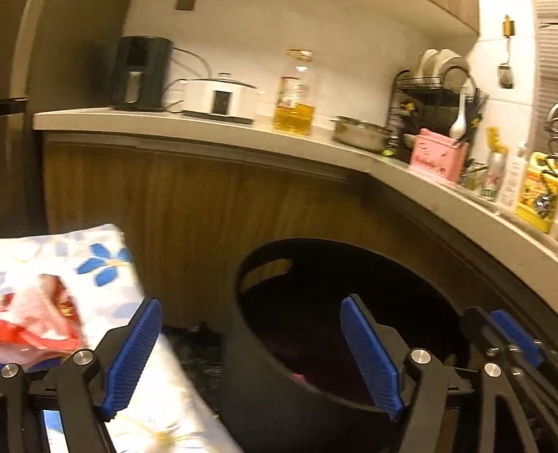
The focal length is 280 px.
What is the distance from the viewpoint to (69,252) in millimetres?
303

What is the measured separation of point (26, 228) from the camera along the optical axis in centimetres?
57.0

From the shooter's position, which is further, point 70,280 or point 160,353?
point 70,280

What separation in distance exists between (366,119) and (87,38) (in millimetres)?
1247

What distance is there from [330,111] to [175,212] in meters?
0.860

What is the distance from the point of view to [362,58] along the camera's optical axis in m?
1.110

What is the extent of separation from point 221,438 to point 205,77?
1215mm

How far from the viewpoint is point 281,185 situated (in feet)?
2.408

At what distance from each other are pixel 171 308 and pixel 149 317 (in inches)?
33.57

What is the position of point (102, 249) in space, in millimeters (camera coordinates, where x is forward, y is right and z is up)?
(331, -244, -31)

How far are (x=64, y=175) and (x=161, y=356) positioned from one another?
2.305ft

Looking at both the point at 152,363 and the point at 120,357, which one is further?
the point at 152,363

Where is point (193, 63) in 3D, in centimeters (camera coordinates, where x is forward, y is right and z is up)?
(100.8, -34.8, 70.4)

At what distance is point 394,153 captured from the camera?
3.873 ft

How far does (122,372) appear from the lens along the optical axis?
66 mm

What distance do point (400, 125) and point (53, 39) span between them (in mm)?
1443

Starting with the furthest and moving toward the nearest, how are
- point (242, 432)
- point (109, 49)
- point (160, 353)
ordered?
1. point (109, 49)
2. point (160, 353)
3. point (242, 432)

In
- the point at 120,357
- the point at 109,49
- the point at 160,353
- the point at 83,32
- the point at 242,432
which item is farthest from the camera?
the point at 109,49

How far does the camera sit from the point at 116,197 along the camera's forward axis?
675mm

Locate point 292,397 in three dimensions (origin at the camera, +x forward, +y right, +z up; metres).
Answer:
(0.134, 0.010, -0.095)

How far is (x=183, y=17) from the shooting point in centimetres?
92.1

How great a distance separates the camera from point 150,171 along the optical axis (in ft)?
2.182

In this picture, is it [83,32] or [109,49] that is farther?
[109,49]
